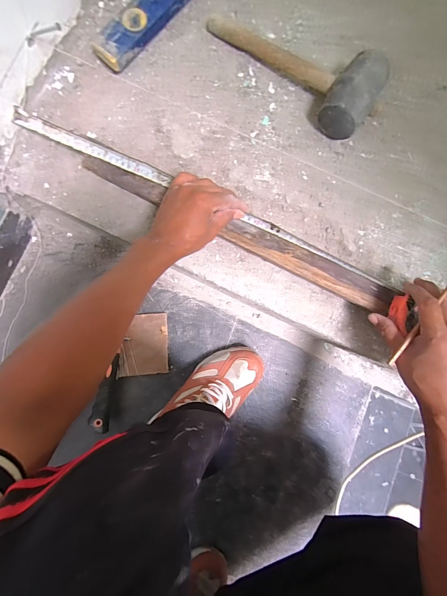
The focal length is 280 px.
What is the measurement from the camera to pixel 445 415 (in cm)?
33.0

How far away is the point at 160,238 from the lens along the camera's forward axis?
1.151 feet

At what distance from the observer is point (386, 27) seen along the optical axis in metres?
0.495

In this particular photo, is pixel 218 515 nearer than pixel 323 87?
No

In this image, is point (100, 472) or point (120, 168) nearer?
point (100, 472)

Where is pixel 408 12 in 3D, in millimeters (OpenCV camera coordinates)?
(330, -511, 499)

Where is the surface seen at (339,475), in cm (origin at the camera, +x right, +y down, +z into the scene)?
(24.1, 36.8, 57.9)

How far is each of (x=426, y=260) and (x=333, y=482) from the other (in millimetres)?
472

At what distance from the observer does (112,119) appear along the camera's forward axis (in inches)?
18.13

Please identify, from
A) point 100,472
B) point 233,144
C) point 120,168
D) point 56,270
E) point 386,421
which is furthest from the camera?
point 386,421

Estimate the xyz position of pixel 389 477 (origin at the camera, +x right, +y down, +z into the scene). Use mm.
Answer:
(462, 498, 775)

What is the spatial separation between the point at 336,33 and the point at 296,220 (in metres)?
0.340

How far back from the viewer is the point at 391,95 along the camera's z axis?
483mm

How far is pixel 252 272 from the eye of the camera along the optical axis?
0.462 metres

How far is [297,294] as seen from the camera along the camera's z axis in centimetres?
46.0

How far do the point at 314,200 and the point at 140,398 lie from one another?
0.498m

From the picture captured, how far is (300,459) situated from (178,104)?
0.711 m

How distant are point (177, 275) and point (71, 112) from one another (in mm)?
322

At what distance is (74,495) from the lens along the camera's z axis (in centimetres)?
17.7

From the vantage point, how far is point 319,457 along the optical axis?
584 mm

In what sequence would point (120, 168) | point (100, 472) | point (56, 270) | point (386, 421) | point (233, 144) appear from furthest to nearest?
point (386, 421) > point (56, 270) > point (233, 144) > point (120, 168) > point (100, 472)

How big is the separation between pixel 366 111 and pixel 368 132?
70mm

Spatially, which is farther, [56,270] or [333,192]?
[56,270]
